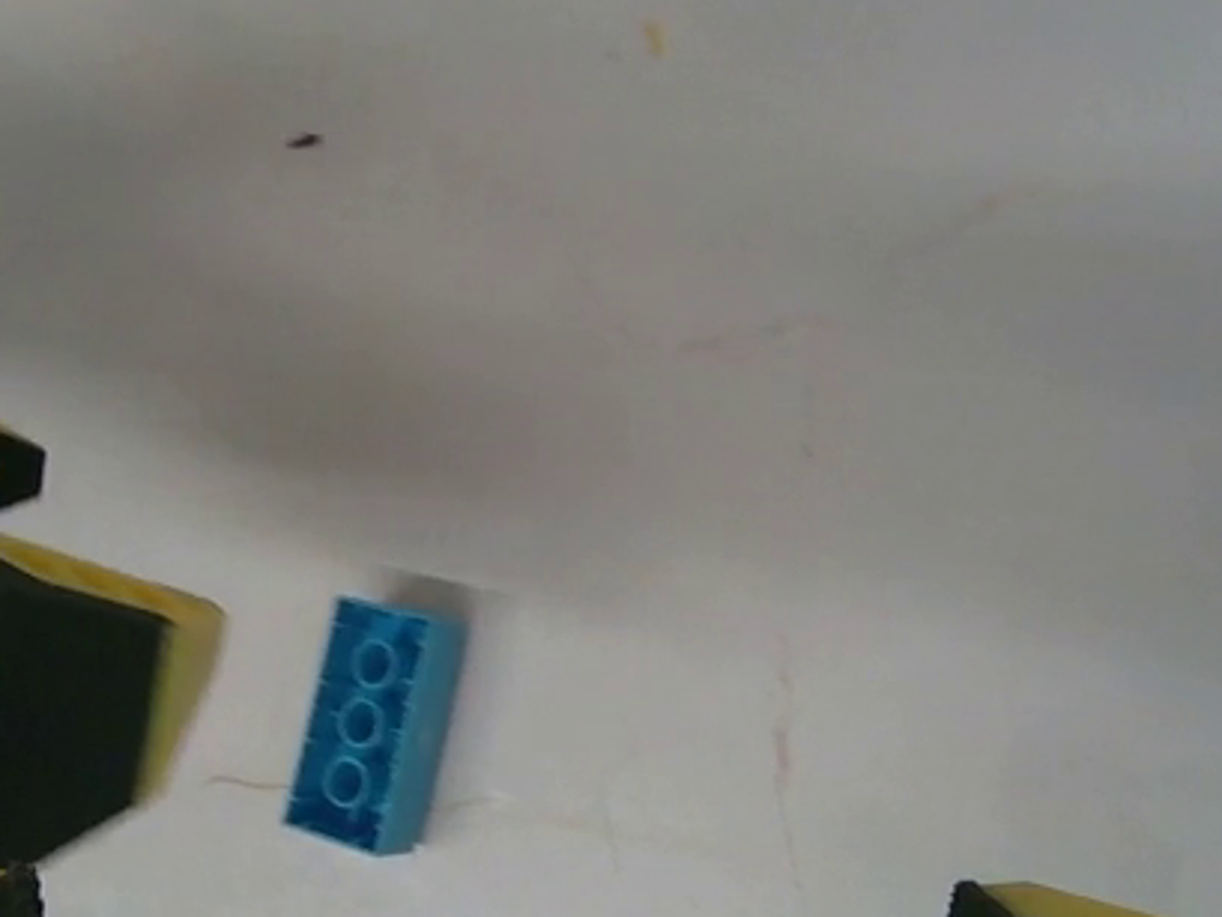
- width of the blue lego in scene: 0.037 m
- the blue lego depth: 0.313 m
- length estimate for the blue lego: 0.064 m
